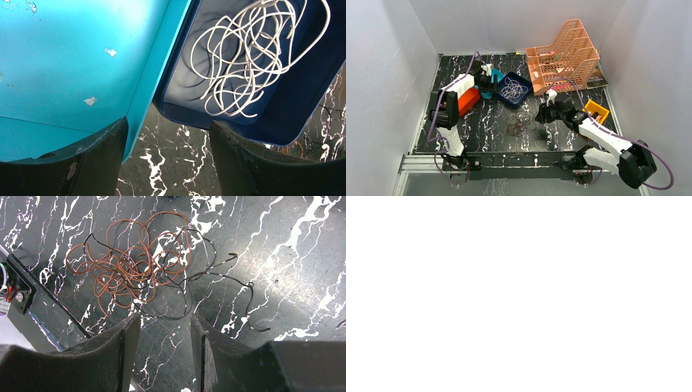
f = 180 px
Which would be closer to the fingertips, the dark blue tray at column 293, row 102 or the teal tray at column 73, row 61?
Answer:
Closest is the teal tray.
